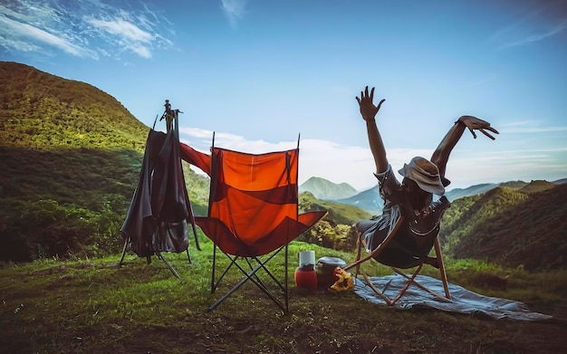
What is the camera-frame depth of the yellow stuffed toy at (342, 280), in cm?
302.9
